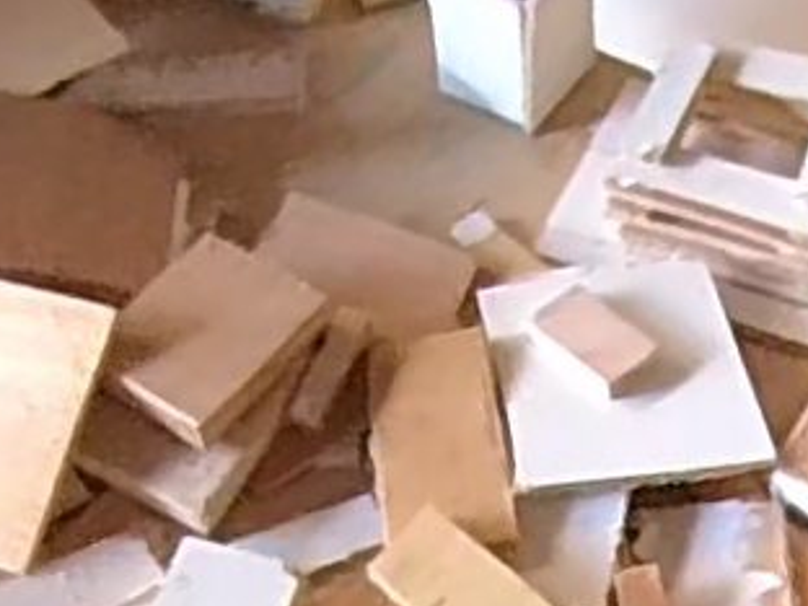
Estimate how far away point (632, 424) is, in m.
0.585
